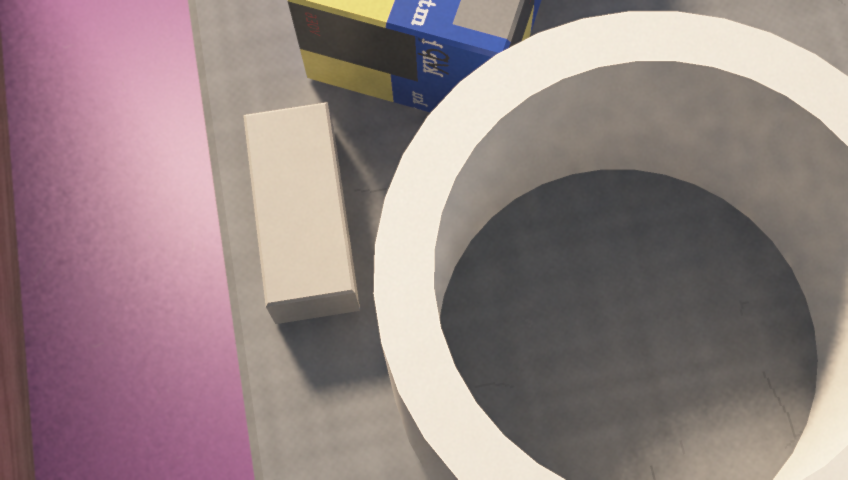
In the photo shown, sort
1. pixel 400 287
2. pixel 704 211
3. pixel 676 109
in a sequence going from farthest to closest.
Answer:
1. pixel 704 211
2. pixel 676 109
3. pixel 400 287

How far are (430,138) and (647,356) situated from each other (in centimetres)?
6.9

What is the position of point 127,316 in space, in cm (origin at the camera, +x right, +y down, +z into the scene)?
(-29.1, 7.5, 112.6)

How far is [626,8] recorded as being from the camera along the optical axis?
0.256m

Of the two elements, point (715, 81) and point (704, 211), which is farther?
point (704, 211)

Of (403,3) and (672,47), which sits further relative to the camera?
(403,3)

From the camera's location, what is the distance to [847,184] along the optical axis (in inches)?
7.78

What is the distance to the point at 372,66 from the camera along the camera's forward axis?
0.235m

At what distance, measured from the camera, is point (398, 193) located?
0.190 meters

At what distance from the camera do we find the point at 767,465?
0.222 meters

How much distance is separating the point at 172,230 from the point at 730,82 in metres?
1.003

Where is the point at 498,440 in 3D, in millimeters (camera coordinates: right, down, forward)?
(11, 31, 176)

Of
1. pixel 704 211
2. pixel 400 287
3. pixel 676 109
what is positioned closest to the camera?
pixel 400 287

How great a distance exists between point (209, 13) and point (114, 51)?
1.018m

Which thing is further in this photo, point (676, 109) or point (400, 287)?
point (676, 109)

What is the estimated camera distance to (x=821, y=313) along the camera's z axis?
0.225m

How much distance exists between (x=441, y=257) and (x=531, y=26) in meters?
0.069

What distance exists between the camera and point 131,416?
1092 mm

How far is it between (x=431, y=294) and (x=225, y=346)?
0.953 m

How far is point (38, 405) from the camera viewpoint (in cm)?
109.8

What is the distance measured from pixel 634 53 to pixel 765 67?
0.022 metres

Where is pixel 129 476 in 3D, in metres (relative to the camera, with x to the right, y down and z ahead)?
(-0.276, 0.222, 1.074)

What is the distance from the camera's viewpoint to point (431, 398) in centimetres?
17.9
